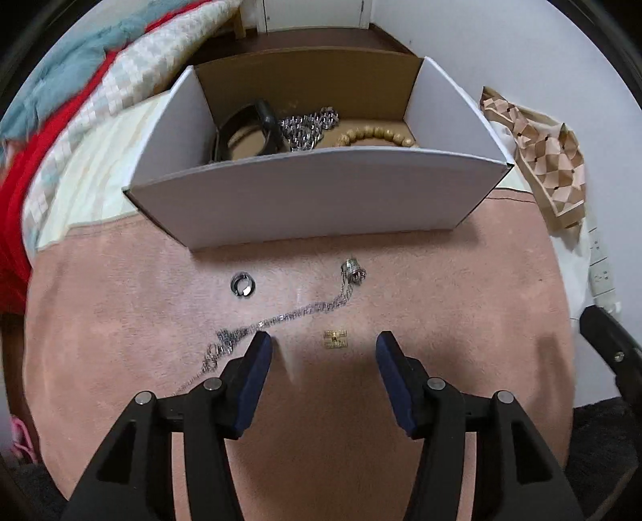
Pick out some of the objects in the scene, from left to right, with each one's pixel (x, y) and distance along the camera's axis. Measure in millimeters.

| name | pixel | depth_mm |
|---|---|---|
| silver ring | [242, 285] | 138 |
| black bracelet | [260, 111] | 140 |
| silver metal chain | [303, 133] | 172 |
| small gold square jewelry | [332, 339] | 129 |
| gold bead bracelet | [351, 136] | 170 |
| silver chain necklace | [352, 275] | 138 |
| silver ring | [353, 272] | 138 |
| white cardboard box | [460, 159] | 85 |

